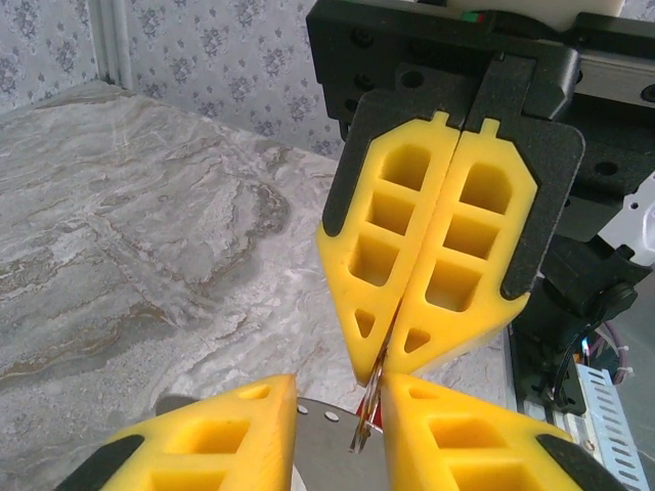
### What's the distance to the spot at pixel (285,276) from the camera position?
about 449mm

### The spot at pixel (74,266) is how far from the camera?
about 393mm

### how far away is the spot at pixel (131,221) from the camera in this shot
about 458mm

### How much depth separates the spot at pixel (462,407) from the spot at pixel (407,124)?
about 23mm

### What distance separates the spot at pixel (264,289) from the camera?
about 428mm

